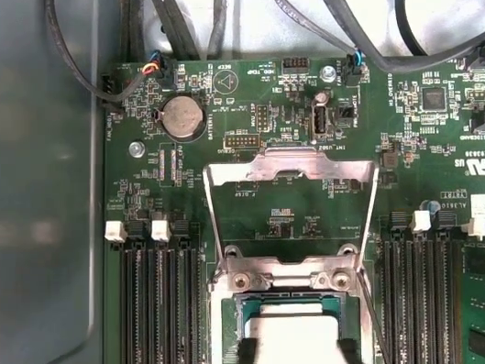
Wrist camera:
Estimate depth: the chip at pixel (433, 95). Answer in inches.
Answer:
About 7.0 in.
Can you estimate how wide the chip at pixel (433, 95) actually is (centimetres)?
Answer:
Just about 1.1 cm.
